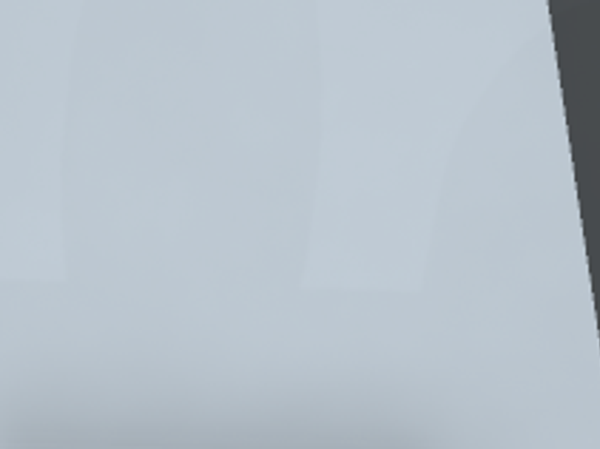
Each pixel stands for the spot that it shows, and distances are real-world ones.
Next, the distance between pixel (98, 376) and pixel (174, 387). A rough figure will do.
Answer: 1 in
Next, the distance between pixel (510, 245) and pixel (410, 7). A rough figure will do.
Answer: 3 in
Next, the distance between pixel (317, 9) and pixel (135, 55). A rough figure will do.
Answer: 2 in
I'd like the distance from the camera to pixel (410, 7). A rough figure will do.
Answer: 12 in
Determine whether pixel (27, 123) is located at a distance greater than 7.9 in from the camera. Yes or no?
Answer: yes
